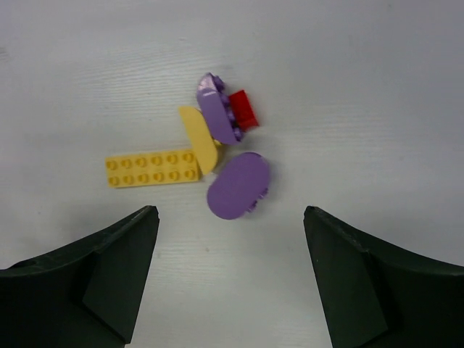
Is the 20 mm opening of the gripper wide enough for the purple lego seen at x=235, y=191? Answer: No
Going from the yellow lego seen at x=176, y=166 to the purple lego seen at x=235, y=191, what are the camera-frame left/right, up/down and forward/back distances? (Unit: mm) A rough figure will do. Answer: 56 mm right; 22 mm down; 28 mm back
